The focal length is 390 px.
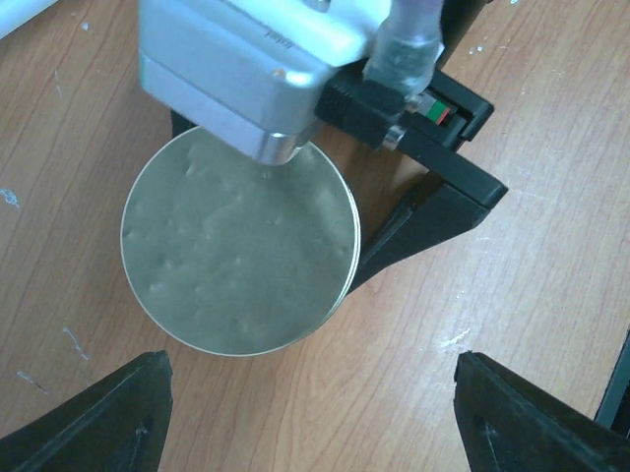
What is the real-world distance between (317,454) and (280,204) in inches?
5.33

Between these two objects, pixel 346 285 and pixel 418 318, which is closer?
pixel 346 285

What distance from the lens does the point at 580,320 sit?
0.193 meters

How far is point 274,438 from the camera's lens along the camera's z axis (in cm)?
19.3

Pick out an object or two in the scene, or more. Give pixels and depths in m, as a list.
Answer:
- tin (239, 251): 0.131 m

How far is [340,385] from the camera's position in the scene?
0.635 feet

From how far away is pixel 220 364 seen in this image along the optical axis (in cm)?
19.5

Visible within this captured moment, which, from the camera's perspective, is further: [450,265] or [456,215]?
[450,265]

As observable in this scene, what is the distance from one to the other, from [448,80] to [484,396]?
0.096 metres

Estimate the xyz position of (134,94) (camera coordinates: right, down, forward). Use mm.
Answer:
(-95, -77, 204)

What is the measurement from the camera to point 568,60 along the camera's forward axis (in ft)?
0.659

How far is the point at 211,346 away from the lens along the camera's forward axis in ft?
0.427

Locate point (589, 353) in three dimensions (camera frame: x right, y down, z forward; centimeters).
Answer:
(14.0, 5.8, 19.2)

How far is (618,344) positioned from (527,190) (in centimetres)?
9.0

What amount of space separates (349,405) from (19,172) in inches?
8.36

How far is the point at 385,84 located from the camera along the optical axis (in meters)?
0.079

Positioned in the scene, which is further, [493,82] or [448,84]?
[493,82]

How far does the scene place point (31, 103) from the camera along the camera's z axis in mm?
205
